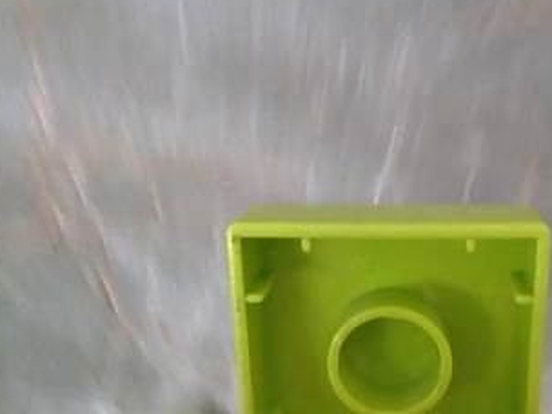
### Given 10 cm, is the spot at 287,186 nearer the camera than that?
No

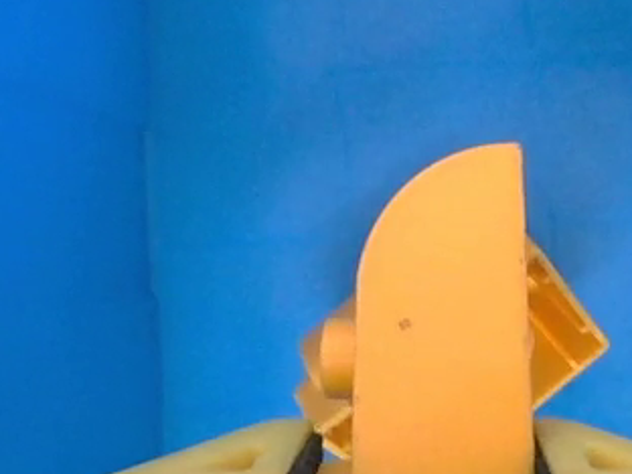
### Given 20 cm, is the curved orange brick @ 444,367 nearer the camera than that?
Yes

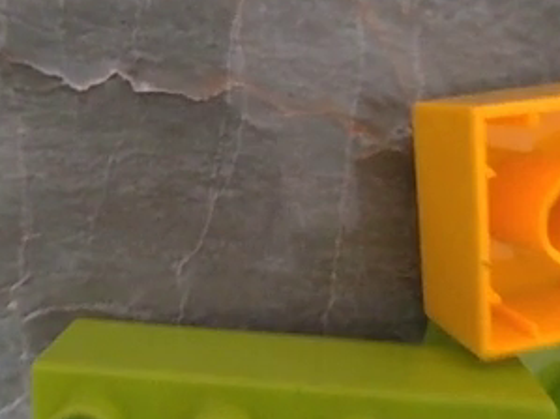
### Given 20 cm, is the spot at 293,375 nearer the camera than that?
Yes

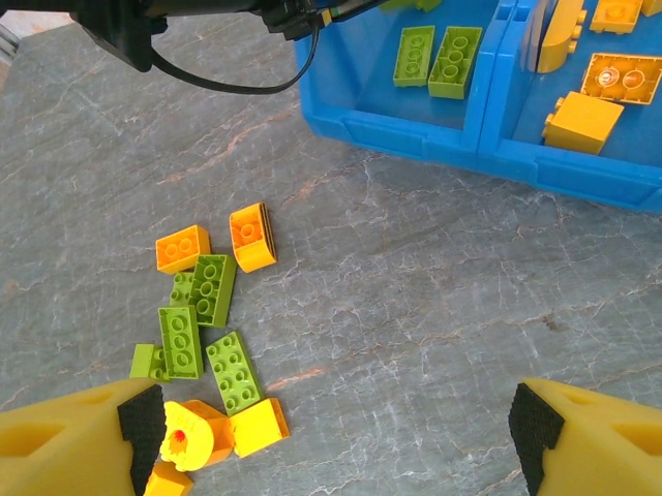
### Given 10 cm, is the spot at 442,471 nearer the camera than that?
No

